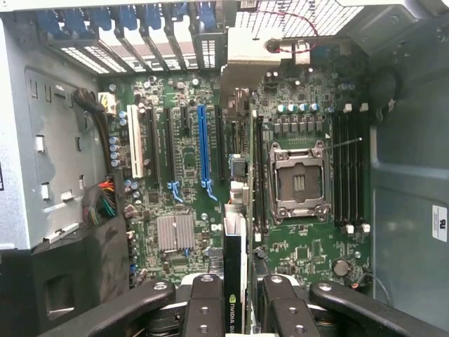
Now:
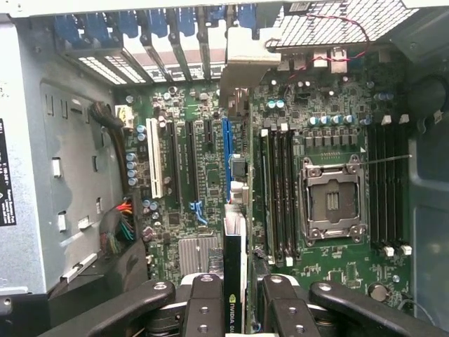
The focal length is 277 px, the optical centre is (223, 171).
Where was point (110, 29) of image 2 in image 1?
[87, 23]
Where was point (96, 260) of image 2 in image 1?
[78, 228]
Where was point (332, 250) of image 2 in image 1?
[298, 228]
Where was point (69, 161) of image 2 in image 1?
[53, 140]
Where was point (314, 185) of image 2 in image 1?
[282, 168]
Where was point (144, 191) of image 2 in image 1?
[125, 172]
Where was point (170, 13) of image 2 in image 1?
[139, 9]
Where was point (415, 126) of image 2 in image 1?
[375, 114]
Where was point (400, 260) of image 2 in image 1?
[361, 237]
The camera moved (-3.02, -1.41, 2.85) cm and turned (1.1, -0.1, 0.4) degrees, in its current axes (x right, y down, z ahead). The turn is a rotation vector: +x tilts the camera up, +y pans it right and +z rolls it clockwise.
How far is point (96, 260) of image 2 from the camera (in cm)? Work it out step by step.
Same point in image 1: (78, 228)
Lens distortion: small
Without the rotation = (78, 228) rotated by (-1.1, 0.1, -0.4) degrees = (78, 235)
Parallax in y = 235 - 260 = -25 px
Pixels from centre = 235 - 171 = 64 px
Depth = (focal length * move down - pixels from centre * move ahead) / parallax = (277 * (-1.41) - 64 * 2.85) / (-25) = (-390.57 - 182.4) / (-25) = -572.97 / (-25) = 22.9 cm
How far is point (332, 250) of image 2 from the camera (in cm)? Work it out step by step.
Same point in image 1: (298, 228)
Lens distortion: small
Without the rotation = (298, 228) rotated by (-1.1, 0.1, -0.4) degrees = (299, 233)
Parallax in x = 299 - 332 = -33 px
Pixels from centre = 299 - 223 = 76 px
Depth = (focal length * move right - pixels from centre * move ahead) / parallax = (277 * (-3.02) - 76 * 2.85) / (-33) = (-836.54 - 216.6) / (-33) = -1053.14 / (-33) = 31.9 cm
